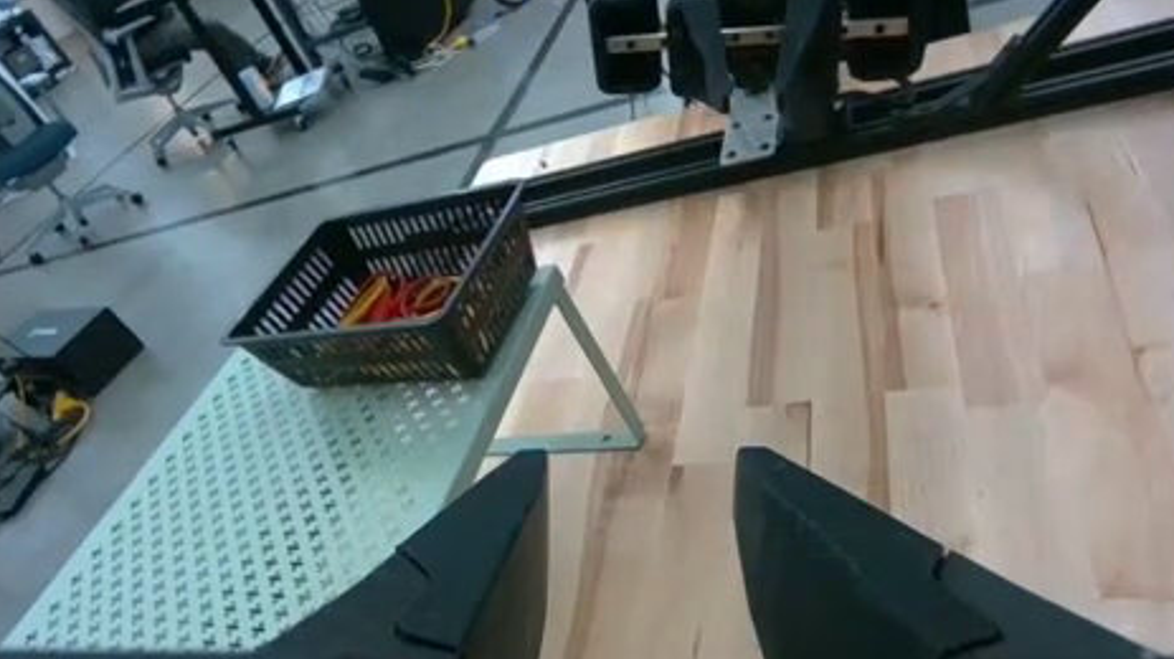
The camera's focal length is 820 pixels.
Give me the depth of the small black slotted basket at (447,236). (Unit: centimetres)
The depth is 48.1 cm.
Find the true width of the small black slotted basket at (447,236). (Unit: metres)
Something like 0.169 m.
